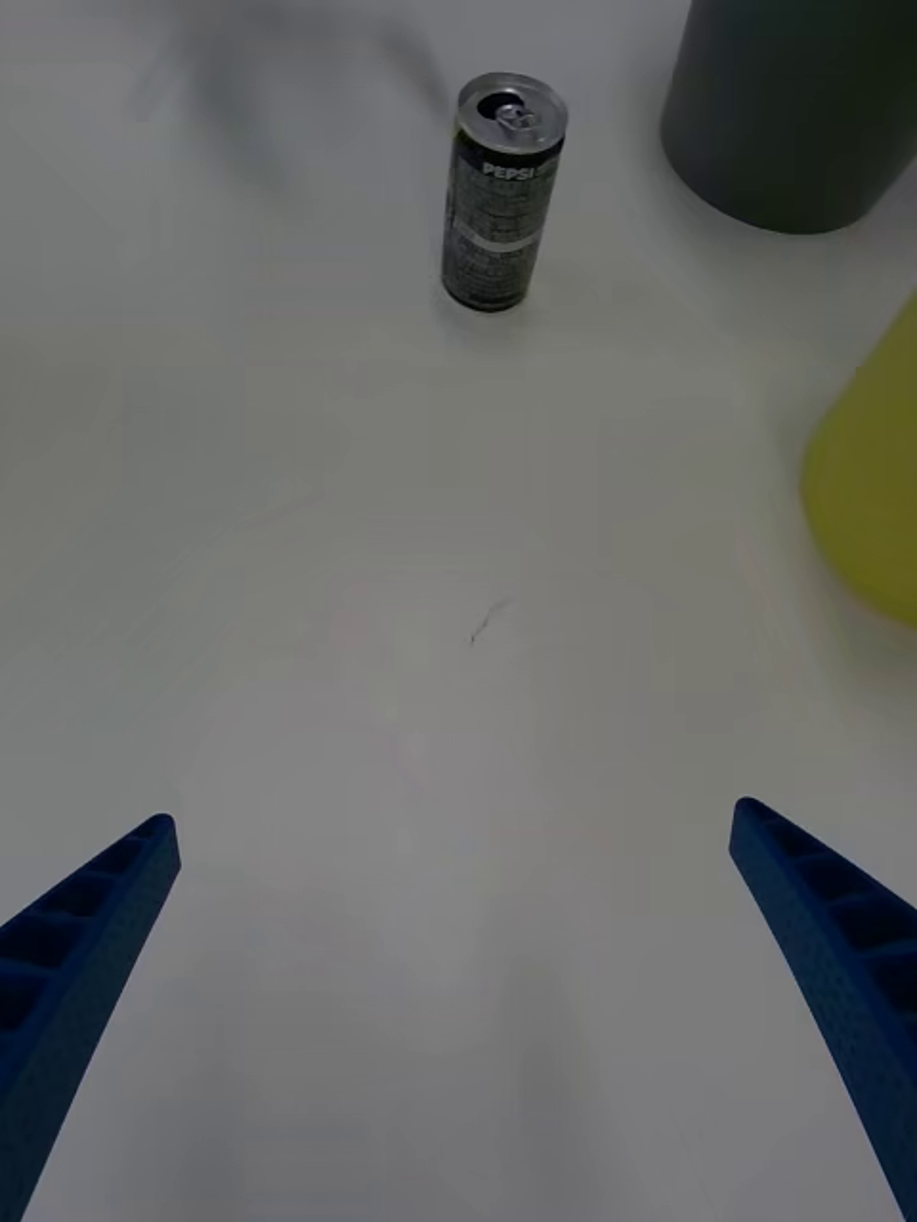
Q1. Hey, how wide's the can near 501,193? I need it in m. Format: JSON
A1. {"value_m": 0.049}

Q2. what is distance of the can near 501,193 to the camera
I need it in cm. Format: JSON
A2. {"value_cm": 34.7}

